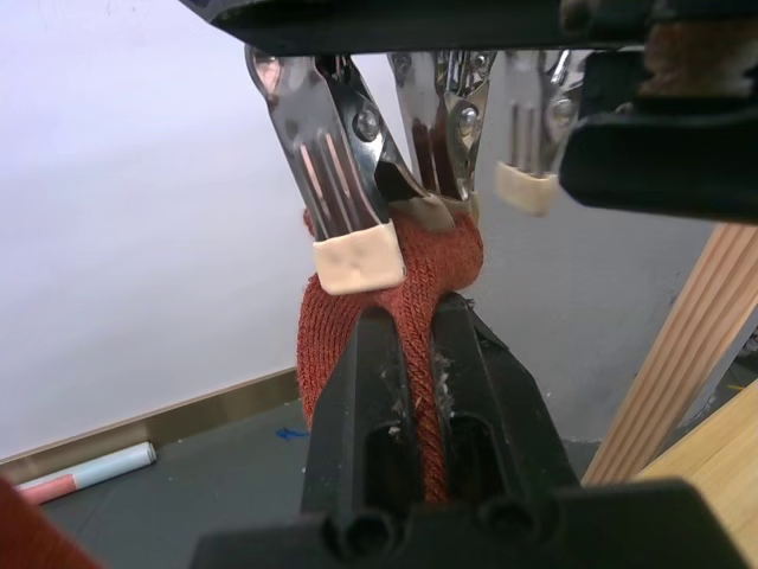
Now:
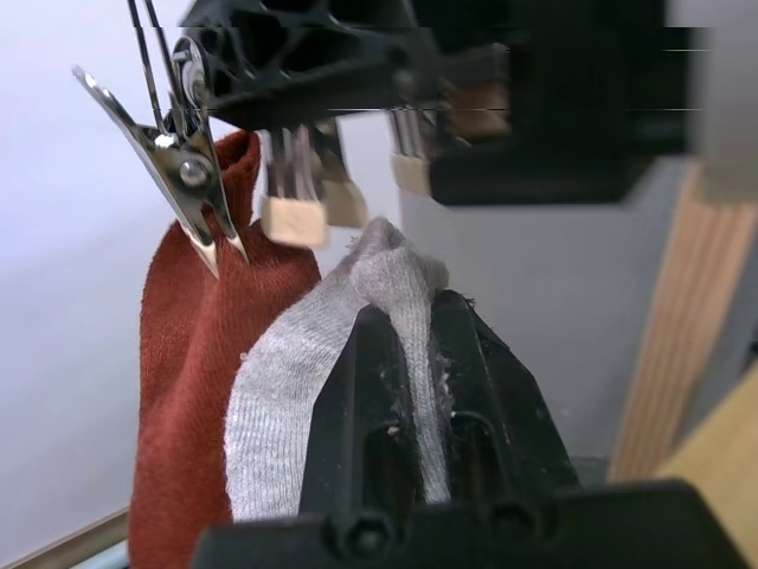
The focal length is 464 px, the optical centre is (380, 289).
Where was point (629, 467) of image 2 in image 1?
[617, 453]
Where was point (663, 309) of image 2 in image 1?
[684, 311]
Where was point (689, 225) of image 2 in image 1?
[729, 234]
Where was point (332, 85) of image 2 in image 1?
moved
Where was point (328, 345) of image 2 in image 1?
hidden
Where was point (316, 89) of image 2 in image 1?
moved
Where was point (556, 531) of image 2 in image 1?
on the gripper
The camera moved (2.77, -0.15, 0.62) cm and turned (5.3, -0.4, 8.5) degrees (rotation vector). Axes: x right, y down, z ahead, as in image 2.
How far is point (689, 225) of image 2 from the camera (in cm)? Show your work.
In image 1: (729, 234)
Lens distortion: too large to triangulate
Depth by eye ~ 31.9 cm
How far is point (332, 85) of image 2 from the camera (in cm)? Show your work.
In image 1: it moved, so can't triangulate
Depth by eye ~ 8.6 cm
